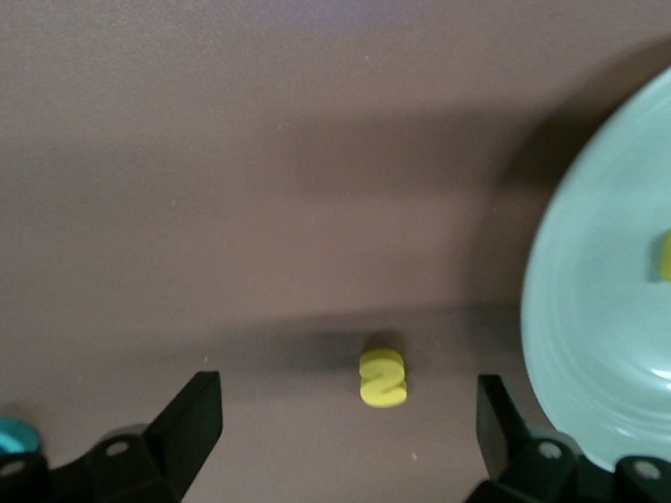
[request] Is the green plate at (619, 337) positioned to the left or right of the gripper in this frame?
[reply] right
[request] In gripper-forward terms, how far away is the green plate at (619, 337) from the tips (mm)? No need to be exact. Digits only.
[reply] 29
